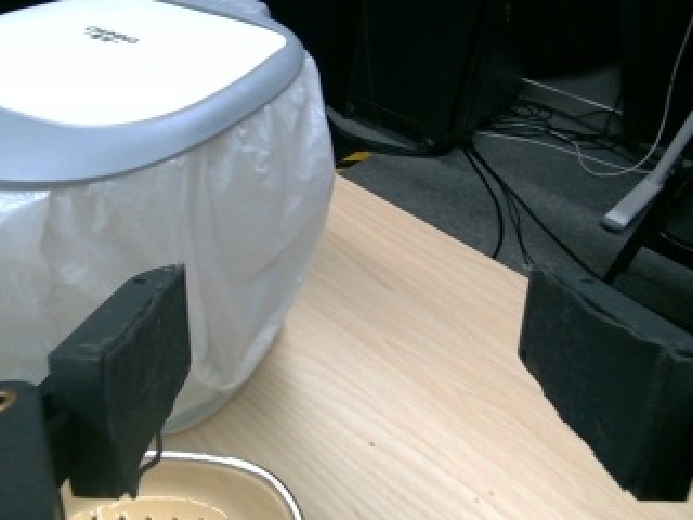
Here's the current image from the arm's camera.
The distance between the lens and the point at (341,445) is thirty-six centimetres.
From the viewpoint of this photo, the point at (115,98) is twenty centimetres away.
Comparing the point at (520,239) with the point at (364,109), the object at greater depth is the point at (364,109).
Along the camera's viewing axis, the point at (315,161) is twenty-seven centimetres out.
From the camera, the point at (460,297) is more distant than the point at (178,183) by twenty-eight centimetres.
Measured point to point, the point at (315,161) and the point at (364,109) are one hundred seventy-two centimetres apart.
